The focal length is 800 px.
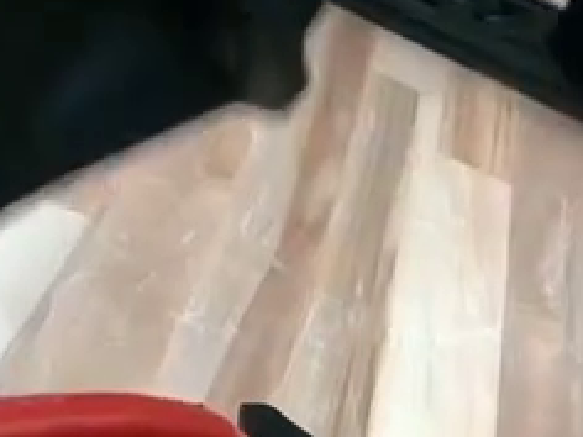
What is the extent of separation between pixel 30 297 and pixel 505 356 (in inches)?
7.92

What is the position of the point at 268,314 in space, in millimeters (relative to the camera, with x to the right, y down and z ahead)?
(-10, 38, 318)

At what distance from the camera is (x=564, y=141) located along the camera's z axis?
1.597ft

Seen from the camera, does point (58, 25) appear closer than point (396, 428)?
Yes

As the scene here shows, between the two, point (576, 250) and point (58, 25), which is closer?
point (58, 25)

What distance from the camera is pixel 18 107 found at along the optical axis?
3.65 inches

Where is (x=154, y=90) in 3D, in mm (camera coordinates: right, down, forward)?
(-18, -17, 107)

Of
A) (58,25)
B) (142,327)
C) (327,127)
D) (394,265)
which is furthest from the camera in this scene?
(327,127)

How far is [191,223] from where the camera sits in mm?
332

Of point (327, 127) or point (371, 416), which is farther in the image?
point (327, 127)

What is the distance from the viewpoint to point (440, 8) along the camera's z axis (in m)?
0.488

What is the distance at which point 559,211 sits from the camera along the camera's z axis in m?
0.441

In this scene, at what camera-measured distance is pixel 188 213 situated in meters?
0.335

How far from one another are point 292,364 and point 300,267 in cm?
4.8

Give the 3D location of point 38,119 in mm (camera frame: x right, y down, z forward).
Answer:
(-31, -12, 96)

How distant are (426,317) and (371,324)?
0.029 meters

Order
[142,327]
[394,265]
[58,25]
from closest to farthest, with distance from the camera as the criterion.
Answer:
[58,25], [142,327], [394,265]

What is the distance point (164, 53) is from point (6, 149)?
24 millimetres

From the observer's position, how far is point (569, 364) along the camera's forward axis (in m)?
0.371

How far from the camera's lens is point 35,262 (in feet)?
0.941

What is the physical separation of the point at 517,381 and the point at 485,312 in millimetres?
34

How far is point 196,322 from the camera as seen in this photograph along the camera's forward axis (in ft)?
0.985

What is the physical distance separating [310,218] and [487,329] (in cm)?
9.0
